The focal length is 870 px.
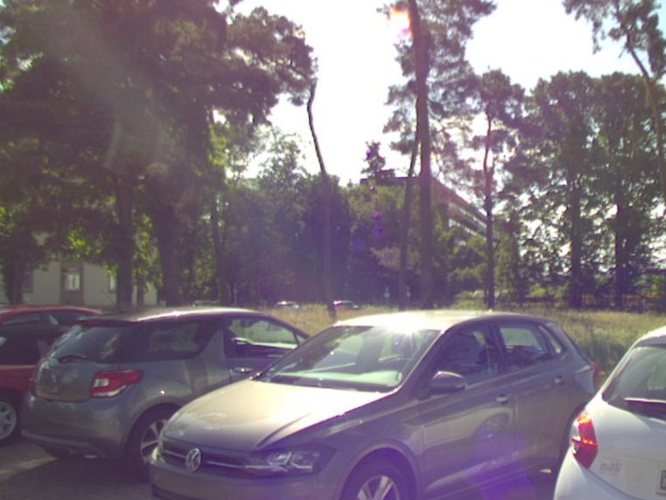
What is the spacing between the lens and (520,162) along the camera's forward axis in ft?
187

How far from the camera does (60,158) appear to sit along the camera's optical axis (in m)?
20.5

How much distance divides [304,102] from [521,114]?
15.4 m

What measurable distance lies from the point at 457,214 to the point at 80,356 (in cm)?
5752

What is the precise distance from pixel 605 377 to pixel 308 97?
159 ft

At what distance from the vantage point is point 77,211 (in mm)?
20434

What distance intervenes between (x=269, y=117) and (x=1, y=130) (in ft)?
20.7

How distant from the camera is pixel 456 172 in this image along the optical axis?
212 ft

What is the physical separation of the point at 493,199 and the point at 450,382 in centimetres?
5124

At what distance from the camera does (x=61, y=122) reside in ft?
70.1

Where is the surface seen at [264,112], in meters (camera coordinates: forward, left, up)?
(22.03, 1.67, 3.32)

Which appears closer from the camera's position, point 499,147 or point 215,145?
point 215,145

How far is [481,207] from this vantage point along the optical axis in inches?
2222

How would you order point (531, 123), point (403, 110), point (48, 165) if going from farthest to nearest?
point (403, 110)
point (531, 123)
point (48, 165)

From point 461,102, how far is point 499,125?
3859 mm

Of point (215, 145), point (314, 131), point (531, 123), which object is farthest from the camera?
point (531, 123)

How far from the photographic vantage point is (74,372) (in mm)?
7488

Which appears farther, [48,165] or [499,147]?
[499,147]

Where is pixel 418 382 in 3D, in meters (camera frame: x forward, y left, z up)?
(5.71, -0.57, -0.85)

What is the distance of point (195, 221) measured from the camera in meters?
22.0

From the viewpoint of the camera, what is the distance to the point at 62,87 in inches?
892

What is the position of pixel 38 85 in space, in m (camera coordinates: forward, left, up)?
(21.90, 7.17, 3.90)

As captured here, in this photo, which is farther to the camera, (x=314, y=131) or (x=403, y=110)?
(x=403, y=110)
